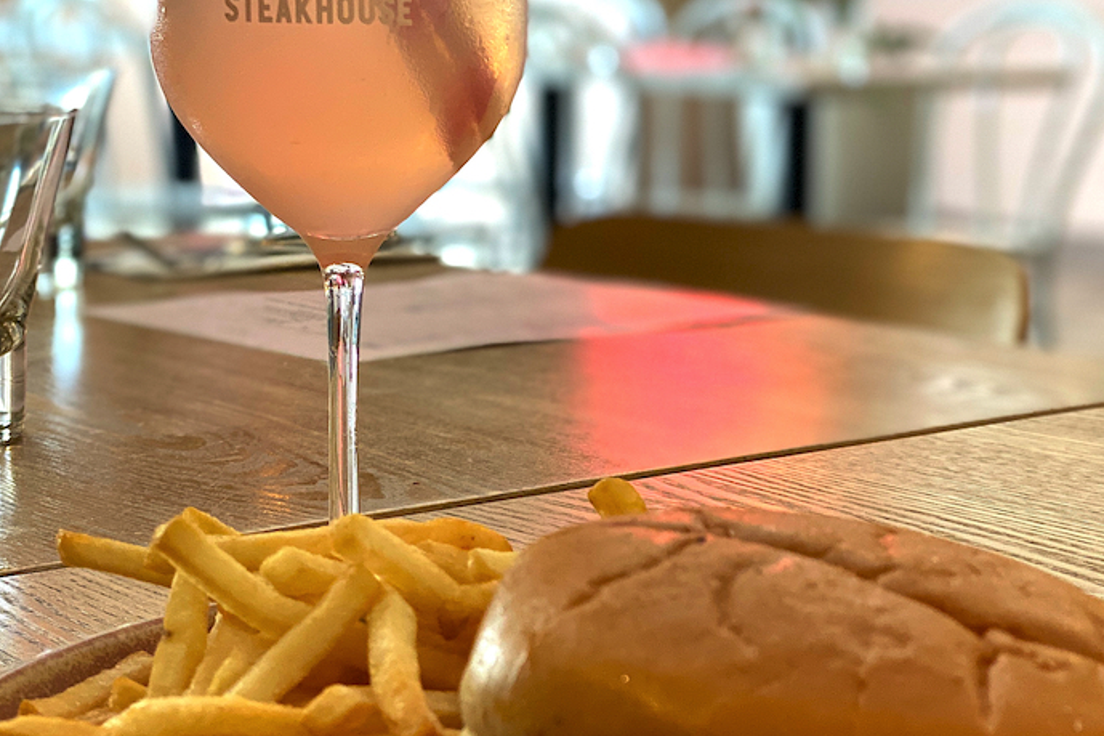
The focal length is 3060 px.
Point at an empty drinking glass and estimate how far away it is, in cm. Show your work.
Location: (82, 138)
Endpoints: (18, 53), (79, 284)
Apparent size = √((79 − 18)² + (284 − 53)²) = 239 px
Physical size ≈ 9.3 cm
Depth = focal length × physical size / apparent size = 3060 × 9.3 / 239 = 119.1 cm
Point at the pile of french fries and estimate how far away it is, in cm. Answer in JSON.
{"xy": [273, 696], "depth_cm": 54.8}
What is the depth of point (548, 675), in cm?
49.3
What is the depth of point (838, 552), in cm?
51.0
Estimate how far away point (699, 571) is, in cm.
50.2
